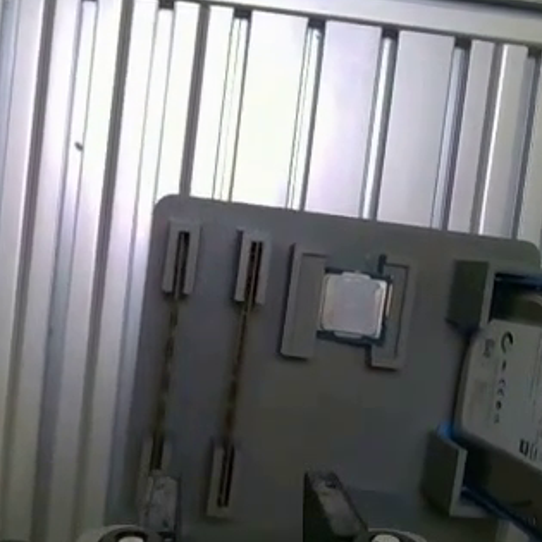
Prompt: Is the square silver processor chip at pixel (355, 298) more than 0.85 inches in width? True or false?
Response: True

Prompt: How far away does the square silver processor chip at pixel (355, 298) sit from the point where this was shot (inches)?
Response: Around 13.7 inches

